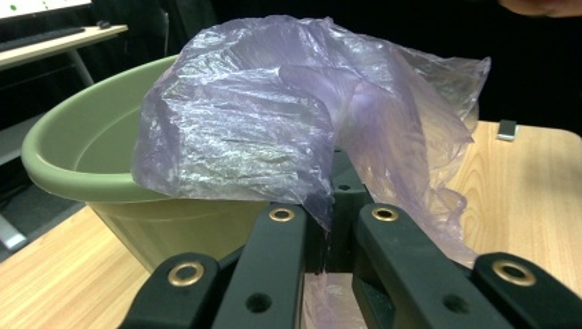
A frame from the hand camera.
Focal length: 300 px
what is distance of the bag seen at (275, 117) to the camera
About 9.8 cm.
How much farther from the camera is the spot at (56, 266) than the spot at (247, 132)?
About 25.5 cm.
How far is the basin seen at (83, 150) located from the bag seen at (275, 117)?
About 18.2 cm.
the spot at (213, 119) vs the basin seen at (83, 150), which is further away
The basin seen at (83, 150).
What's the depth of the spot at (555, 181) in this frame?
About 35.3 cm.
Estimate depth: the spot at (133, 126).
About 26.2 cm.
